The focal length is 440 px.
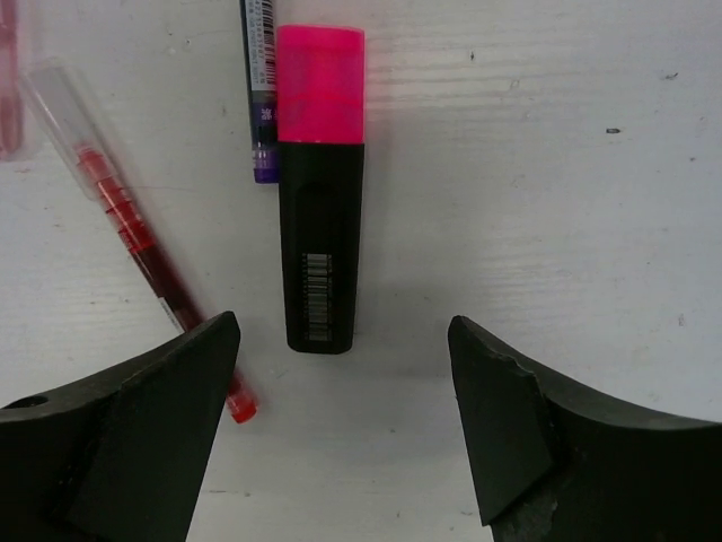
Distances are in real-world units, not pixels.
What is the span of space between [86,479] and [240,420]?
0.359 ft

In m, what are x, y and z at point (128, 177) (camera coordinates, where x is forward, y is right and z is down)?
(0.155, -0.083, -0.035)

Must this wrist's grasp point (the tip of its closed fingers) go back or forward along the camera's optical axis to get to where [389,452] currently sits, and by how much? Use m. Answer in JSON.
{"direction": "forward", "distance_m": 0.034}

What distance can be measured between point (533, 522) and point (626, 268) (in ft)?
0.354

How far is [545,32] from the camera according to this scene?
0.442ft

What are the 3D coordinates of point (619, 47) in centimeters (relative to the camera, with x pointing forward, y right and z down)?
(13.5, 8.0, -7.1)

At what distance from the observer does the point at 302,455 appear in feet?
0.612

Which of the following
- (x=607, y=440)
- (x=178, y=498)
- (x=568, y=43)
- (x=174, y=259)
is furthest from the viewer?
(x=174, y=259)

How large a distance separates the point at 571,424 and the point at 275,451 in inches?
5.78

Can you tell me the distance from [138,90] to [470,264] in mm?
128

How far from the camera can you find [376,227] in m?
0.156

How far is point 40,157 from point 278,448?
14.3 centimetres

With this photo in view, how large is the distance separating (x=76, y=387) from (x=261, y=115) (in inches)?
3.69

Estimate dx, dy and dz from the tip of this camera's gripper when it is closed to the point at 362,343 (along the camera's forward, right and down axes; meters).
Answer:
(0.020, 0.007, 0.009)

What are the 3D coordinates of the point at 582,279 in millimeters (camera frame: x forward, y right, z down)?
(157, 79, 1)

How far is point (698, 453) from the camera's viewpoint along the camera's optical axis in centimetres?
4.6

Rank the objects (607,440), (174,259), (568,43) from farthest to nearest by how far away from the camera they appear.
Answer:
1. (174,259)
2. (568,43)
3. (607,440)

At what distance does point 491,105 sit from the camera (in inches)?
5.59

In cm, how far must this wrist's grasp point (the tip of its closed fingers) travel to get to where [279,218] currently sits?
4.4

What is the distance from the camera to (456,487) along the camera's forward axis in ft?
0.614

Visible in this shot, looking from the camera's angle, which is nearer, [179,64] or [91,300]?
[179,64]

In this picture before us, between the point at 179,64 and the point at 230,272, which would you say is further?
the point at 230,272

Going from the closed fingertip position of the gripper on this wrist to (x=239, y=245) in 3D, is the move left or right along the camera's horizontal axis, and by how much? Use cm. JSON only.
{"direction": "left", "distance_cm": 3.8}

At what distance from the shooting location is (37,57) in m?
0.144

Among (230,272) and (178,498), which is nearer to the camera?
(178,498)

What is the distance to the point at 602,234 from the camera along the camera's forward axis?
15.2 cm

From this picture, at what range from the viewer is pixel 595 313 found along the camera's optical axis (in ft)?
0.528
